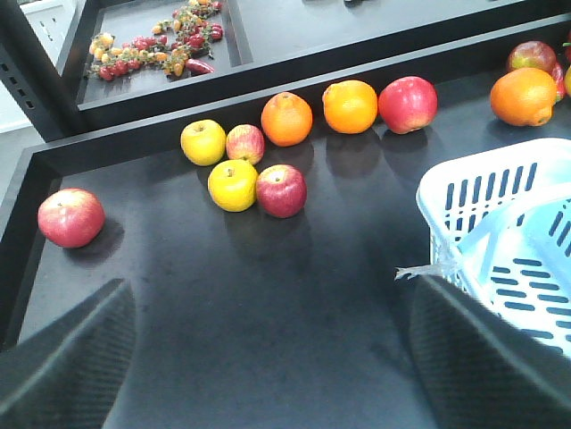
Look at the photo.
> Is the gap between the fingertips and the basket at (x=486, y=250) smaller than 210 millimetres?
no
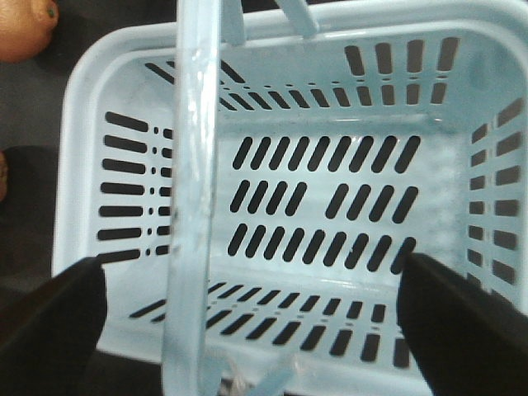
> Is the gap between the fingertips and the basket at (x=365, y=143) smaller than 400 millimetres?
yes
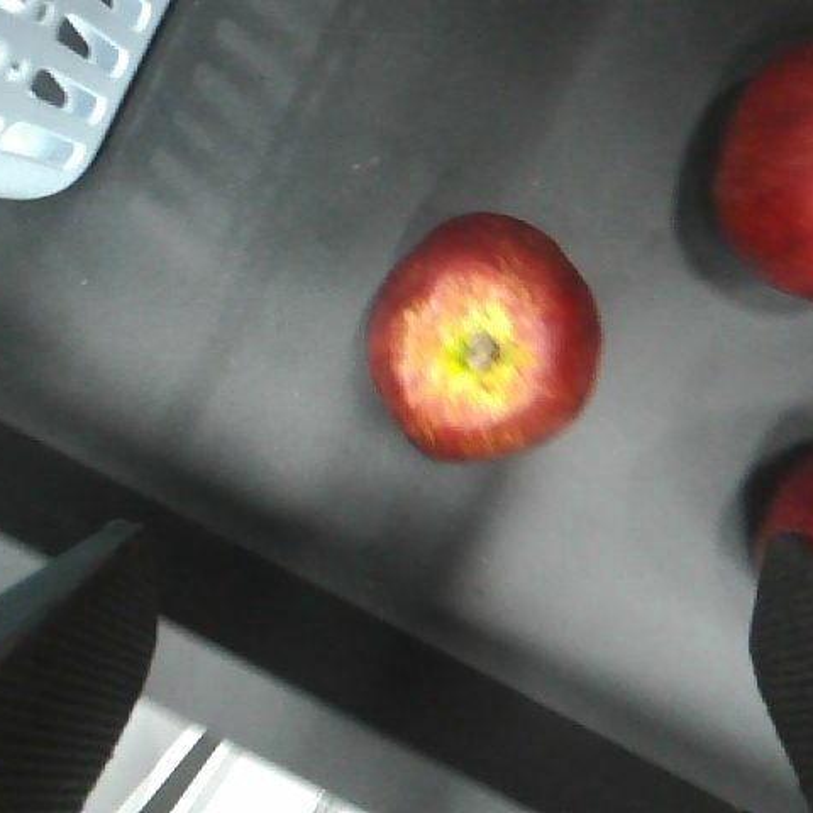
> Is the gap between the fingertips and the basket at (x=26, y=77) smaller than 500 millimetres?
yes
